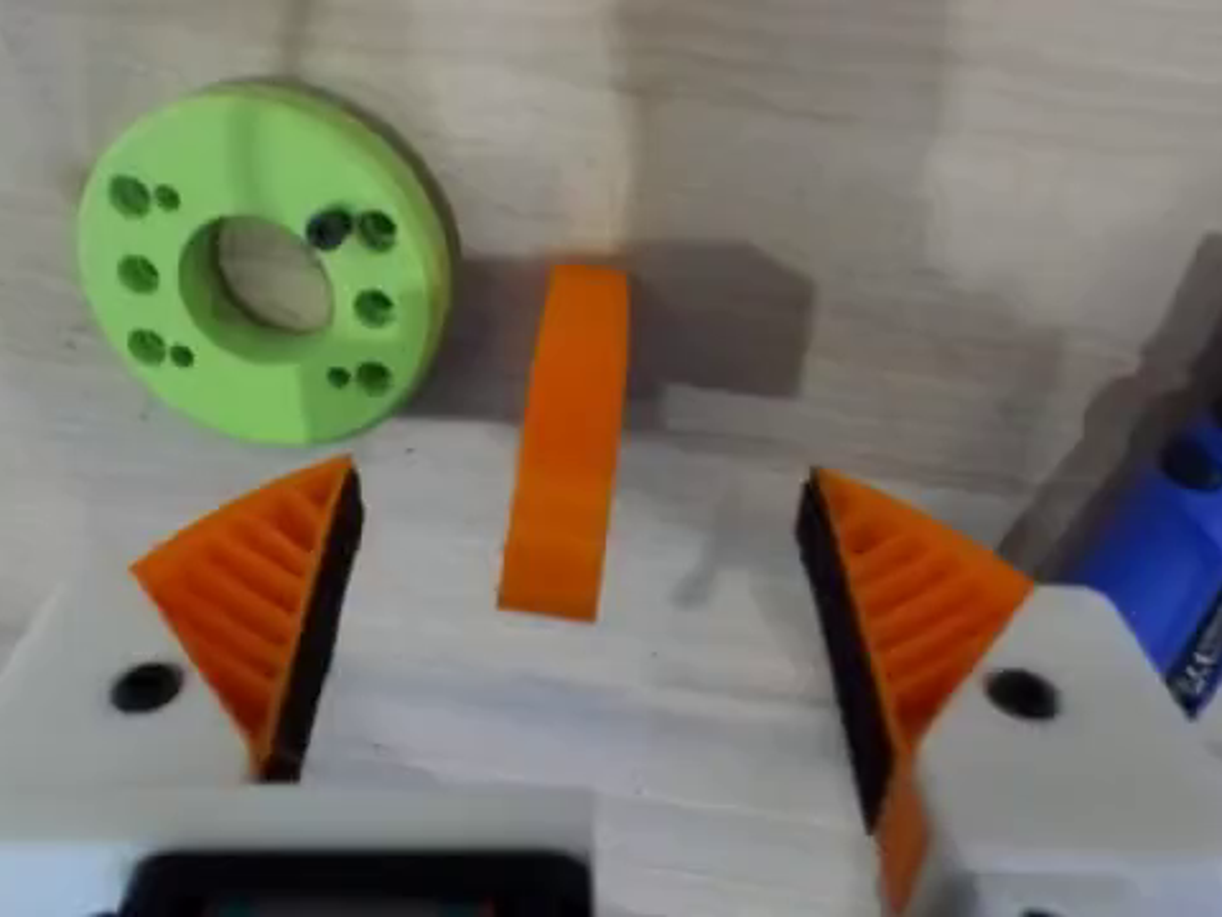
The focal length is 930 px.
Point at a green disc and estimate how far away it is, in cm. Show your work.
Location: (258, 151)
Opposite edges: (131, 127), (403, 399)
Size in pixels = √((403 - 131)² + (399 - 127)²) = 385 px
Real size ≈ 8.6 cm
Depth = focal length · real size / size in pixels = 930 · 8.6 / 385 = 20.8 cm
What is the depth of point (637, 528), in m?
0.274
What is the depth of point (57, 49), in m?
0.218
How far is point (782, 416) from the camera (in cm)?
25.2
